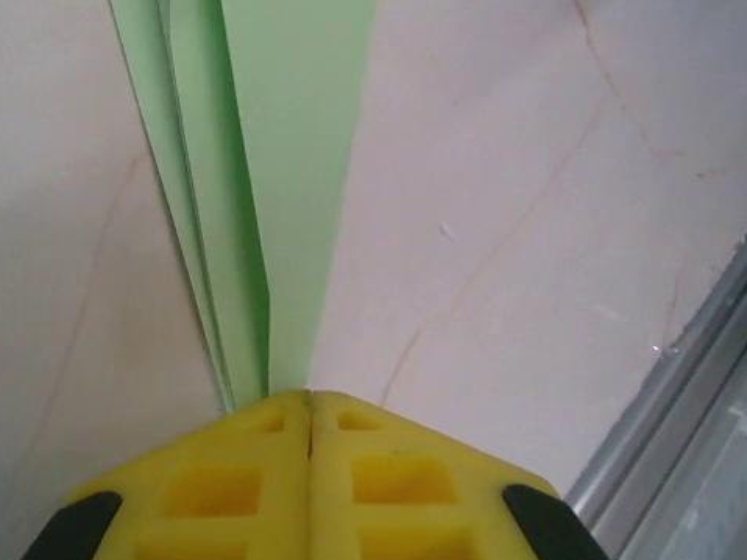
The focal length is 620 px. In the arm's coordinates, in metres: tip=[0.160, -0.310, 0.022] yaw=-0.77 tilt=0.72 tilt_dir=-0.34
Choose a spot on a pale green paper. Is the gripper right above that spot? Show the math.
Pale green paper: pixel (201, 70)
Going straight down, the gripper lands at: (284, 405)
Error right in the picture ≈ -0.015 m
Error up in the picture ≈ 0.053 m
Picture right, in the arm's axes = (cos(yaw), sin(yaw)) = (cos(-0.77), sin(-0.77)) = (0.718, -0.696)
Picture up, in the arm's axes = (-sin(yaw), cos(yaw)) = (0.696, 0.718)
Move = error right × picture right + error up × picture up = -0.015 × (0.718, -0.696) + 0.053 × (0.696, 0.718) = (0.026, 0.048) m
Goal = tip + move = (0.160, -0.310) + (0.026, 0.048) = (0.186, -0.262) m
Distance to move = √(0.026² + 0.048²) = 0.055 m
Lined up (within 0.02 m)? 0.055 ≥ 0.02, so no
